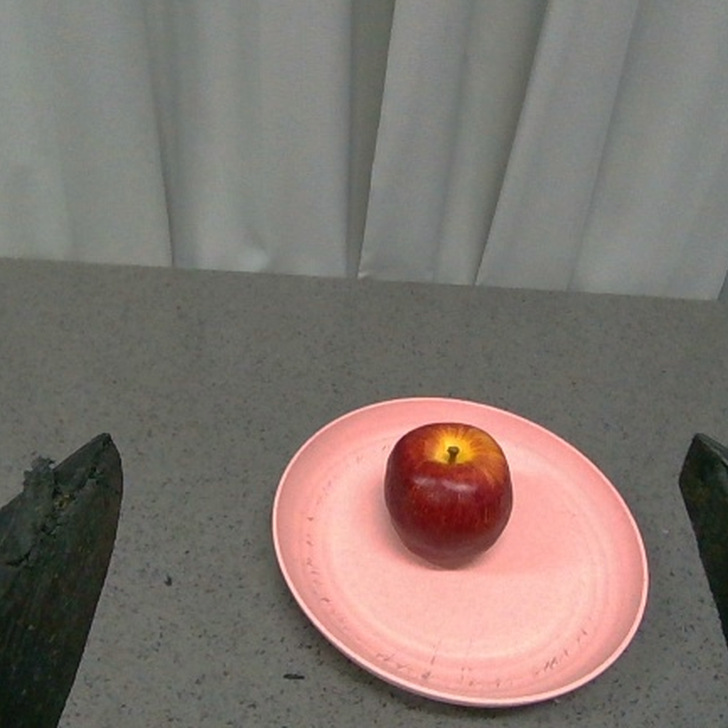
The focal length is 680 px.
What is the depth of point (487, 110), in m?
0.629
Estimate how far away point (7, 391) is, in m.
0.542
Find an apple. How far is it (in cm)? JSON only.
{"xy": [447, 484], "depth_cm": 37.8}
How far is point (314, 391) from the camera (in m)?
0.558
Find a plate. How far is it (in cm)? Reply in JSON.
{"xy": [514, 627], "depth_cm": 38.3}
